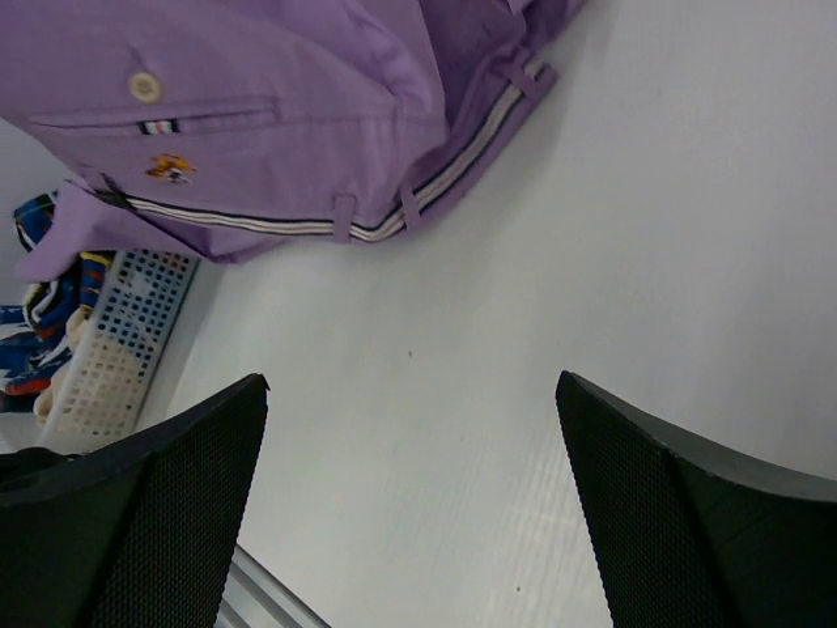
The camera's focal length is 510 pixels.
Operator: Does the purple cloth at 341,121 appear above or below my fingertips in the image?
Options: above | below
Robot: above
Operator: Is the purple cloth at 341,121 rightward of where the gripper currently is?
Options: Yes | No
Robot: No
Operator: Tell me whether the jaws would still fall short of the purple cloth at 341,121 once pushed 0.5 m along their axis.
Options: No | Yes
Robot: No
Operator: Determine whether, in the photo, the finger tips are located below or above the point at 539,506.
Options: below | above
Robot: above
